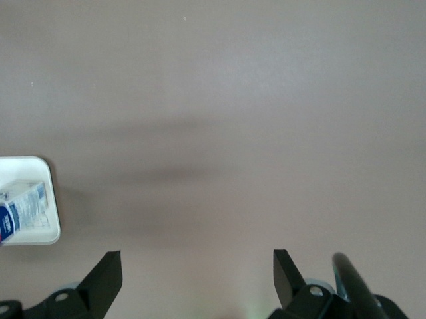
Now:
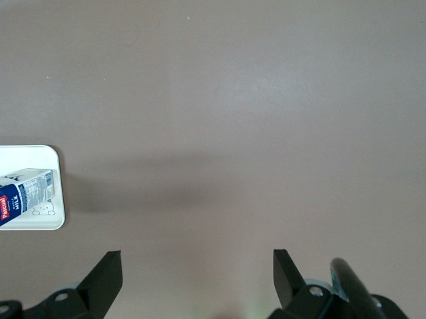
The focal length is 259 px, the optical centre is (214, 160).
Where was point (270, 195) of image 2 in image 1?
[271, 203]
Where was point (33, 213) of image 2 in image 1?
[27, 227]
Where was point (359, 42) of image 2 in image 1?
[367, 44]
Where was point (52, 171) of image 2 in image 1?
[43, 183]
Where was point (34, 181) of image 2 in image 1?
[26, 196]
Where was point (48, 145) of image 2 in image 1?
[38, 156]
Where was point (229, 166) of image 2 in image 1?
[229, 175]
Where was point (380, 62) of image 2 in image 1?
[389, 65]
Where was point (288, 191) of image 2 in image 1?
[290, 198]
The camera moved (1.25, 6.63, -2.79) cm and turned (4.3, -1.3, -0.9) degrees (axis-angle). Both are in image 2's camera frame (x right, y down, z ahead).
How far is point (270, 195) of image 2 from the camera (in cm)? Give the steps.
Same point in image 1: (271, 203)
Lens distortion: small
With the camera's turn undone = (271, 203) rotated by (-4.3, 1.3, 0.9) degrees = (277, 225)
Disparity in y = 225 − 195 = 30 px
Pixels from centre = 225 − 160 = 65 px
Depth = (focal length × move down − pixels from centre × move ahead) ÷ disparity = (259 × 6.63 − 65 × (-2.79)) ÷ 30 = (1717.17 − (-181.35)) ÷ 30 = 1898.52 ÷ 30 = 63.3 cm
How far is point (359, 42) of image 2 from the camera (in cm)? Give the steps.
Same point in image 1: (367, 44)
Lens distortion: small
With the camera's turn undone = (367, 44) rotated by (-4.3, 1.3, 0.9) degrees = (372, 68)
Disparity in y = 68 − 42 = 26 px
Pixels from centre = 68 − 160 = -92 px
Depth = (focal length × move down − pixels from centre × move ahead) ÷ disparity = (259 × 6.63 − (-92) × (-2.79)) ÷ 26 = (1717.17 − 256.68) ÷ 26 = 1460.49 ÷ 26 = 56.2 cm
